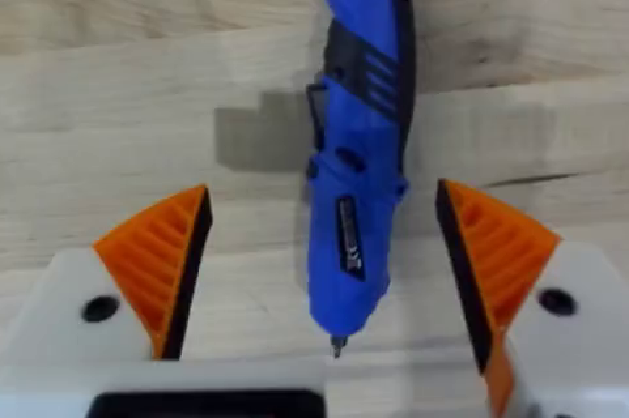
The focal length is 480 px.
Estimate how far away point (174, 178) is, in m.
0.293
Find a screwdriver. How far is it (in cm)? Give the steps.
Pixel: (357, 171)
Opposite edges: (309, 161), (403, 165)
Span in pixels = sqrt((403 - 309)**2 + (165 - 161)**2) = 94 px
Actual span ~ 5.0 cm
Depth = focal length * actual span / span in pixels = 480 * 5.0 / 94 = 25.5 cm
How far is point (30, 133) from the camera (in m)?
0.285
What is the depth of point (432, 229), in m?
0.302
